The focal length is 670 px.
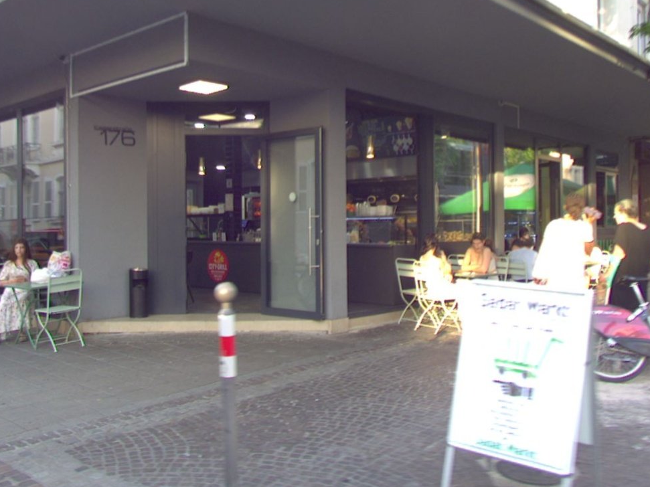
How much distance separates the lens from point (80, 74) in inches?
311

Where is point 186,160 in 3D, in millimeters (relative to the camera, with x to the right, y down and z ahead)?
(-1865, -1091, 8840)

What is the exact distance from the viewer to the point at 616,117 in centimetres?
1363

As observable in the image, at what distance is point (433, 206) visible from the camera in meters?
10.0

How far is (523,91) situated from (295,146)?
14.6 ft

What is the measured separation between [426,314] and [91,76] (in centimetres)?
517

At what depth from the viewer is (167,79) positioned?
7454 millimetres

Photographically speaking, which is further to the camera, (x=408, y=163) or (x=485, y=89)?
(x=408, y=163)

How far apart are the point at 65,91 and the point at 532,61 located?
6050 millimetres

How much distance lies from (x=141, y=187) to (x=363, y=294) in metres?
3.68

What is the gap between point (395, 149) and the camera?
1161 cm

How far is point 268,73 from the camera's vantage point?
24.2 ft

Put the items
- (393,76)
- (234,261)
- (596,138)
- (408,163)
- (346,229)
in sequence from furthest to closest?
1. (596,138)
2. (234,261)
3. (408,163)
4. (393,76)
5. (346,229)

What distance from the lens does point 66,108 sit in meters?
8.08

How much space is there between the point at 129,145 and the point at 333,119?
2.67 metres

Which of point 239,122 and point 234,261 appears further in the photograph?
point 234,261

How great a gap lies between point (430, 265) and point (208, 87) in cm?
347

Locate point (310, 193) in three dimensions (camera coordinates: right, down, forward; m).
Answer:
(-0.19, -0.61, 8.47)

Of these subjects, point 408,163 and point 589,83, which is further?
point 408,163

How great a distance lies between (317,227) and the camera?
327 inches

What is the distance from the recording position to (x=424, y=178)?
12197 millimetres

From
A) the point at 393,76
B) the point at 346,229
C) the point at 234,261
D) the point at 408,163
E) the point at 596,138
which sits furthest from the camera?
the point at 596,138

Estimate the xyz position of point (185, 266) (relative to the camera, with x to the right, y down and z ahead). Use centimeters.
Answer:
(-186, 30, 881)
